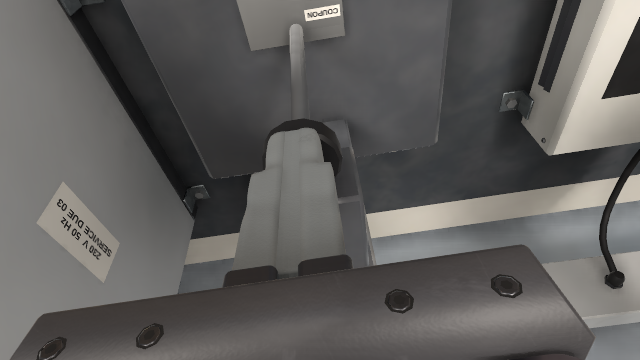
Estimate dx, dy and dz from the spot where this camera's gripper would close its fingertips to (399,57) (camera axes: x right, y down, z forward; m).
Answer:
(0.075, -0.092, 0.143)

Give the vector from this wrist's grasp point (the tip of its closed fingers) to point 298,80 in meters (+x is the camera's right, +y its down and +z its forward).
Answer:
(-0.003, -0.047, 0.050)

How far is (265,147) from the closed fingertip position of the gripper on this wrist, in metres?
0.016

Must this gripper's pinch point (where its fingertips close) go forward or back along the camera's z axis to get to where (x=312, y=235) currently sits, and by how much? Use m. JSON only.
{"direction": "back", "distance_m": 0.063}

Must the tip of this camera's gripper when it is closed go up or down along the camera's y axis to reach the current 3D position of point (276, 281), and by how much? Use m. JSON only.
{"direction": "down", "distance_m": 0.028}

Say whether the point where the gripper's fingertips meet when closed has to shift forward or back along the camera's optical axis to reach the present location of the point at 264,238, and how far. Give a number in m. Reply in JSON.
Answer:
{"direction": "back", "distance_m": 0.061}

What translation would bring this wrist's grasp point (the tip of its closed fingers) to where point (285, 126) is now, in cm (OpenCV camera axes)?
(-0.5, -1.4, -0.2)

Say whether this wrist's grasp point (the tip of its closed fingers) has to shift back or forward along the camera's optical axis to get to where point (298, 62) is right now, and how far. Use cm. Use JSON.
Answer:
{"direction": "forward", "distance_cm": 6.6}

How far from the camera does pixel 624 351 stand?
459 mm

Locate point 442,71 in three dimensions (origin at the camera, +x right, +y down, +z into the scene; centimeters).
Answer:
(10.6, -9.3, 30.9)

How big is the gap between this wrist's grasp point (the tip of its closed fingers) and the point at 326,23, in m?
0.160

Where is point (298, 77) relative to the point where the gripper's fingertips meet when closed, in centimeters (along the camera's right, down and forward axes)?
(-0.3, -5.0, 5.3)

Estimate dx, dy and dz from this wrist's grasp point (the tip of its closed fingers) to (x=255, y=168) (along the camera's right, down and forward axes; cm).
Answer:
(-5.7, -0.3, 21.7)

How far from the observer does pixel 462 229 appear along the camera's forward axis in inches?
24.54

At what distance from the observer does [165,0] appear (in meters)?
0.254

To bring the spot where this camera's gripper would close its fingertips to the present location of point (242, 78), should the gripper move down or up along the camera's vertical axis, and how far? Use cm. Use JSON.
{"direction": "up", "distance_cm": 7.6}

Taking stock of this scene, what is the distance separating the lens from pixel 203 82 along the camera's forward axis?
0.300 meters

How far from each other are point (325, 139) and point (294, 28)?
143 mm
